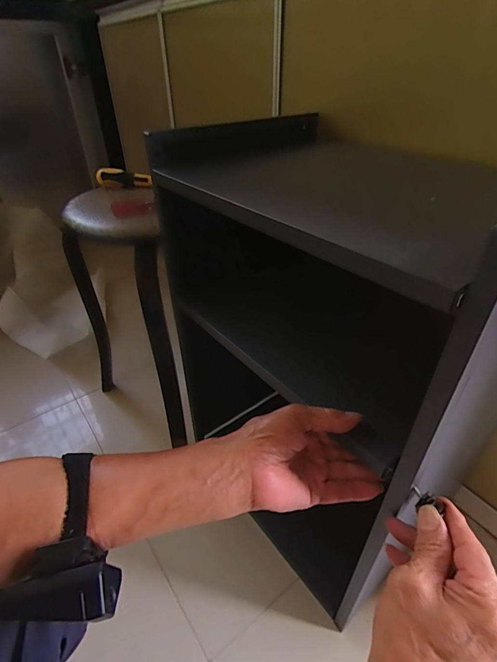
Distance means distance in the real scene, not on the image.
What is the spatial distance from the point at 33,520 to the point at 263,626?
0.424m

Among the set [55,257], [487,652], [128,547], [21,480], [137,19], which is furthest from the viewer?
[55,257]

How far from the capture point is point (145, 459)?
0.974 ft

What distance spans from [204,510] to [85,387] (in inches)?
28.36

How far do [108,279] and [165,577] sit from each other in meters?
0.943

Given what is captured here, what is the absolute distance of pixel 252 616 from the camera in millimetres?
524

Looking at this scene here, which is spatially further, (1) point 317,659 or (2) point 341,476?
(1) point 317,659

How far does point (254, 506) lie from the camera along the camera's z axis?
295 mm

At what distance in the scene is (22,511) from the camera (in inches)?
9.96

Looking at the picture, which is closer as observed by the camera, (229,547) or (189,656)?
(189,656)

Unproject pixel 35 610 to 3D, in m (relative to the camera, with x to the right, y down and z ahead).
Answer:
(-0.134, 0.176, 0.228)

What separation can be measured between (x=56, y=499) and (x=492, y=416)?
0.518 m

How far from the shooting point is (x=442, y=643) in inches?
8.31

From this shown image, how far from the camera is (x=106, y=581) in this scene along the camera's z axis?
238mm

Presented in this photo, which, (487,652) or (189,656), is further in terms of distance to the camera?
(189,656)

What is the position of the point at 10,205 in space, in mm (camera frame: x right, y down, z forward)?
(-855, -452, 1301)

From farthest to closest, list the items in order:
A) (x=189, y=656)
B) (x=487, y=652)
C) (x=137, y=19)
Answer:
(x=137, y=19), (x=189, y=656), (x=487, y=652)

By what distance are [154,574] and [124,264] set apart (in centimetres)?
89.3

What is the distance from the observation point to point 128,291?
1.201m

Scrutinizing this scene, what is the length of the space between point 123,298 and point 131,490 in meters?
1.020

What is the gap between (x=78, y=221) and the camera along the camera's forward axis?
56.3 centimetres

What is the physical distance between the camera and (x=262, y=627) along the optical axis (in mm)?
514

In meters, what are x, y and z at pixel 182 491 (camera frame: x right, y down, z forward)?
(-0.051, 0.125, 0.282)
